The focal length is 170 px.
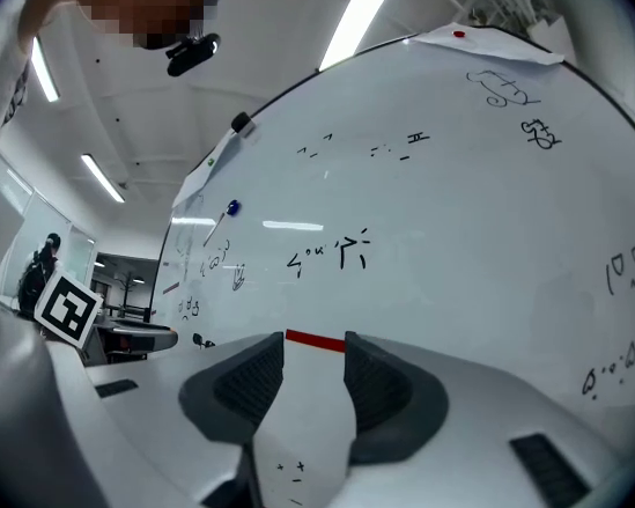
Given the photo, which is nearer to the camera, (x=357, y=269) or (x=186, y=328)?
(x=357, y=269)

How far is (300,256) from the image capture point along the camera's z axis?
7.35 inches

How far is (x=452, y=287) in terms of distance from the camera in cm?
10.9

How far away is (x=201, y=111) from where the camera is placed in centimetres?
180.9

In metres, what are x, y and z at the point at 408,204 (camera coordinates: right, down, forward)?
(0.082, -0.044, 0.143)

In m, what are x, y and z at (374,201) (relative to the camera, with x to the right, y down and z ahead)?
(0.055, -0.050, 0.161)

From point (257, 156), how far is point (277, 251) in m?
0.237

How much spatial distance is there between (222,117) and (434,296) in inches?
124.19

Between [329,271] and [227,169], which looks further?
[227,169]

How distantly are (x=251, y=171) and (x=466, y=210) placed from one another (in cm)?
33.8

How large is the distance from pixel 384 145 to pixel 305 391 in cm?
26.9

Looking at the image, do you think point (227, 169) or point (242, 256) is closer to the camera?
point (242, 256)

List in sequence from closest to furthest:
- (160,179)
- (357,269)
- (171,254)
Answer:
(357,269) → (171,254) → (160,179)

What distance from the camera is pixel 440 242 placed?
122mm

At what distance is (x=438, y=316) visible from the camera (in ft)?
0.358

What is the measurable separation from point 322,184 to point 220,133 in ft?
10.303

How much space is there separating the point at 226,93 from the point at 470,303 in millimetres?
3016

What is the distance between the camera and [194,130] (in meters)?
2.048

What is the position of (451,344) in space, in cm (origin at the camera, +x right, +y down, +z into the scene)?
(9.4, 6.4, 9.9)

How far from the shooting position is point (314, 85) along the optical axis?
31.8 centimetres

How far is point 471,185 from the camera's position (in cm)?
11.7

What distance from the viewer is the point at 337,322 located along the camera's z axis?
14.6 centimetres

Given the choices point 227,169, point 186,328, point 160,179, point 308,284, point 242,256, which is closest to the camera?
point 308,284
